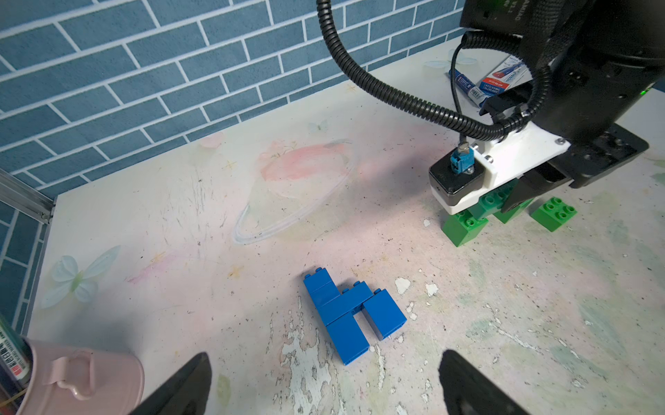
the green square brick located at <490, 202> left-right relation to gripper = right
the green lego brick located at <555, 212> left/right of gripper = right
the green lego brick located at <555, 212> offset from fingertips along pointing direction (inches) = 8.5
range to the green square brick located at <490, 202> (inches) = 9.8
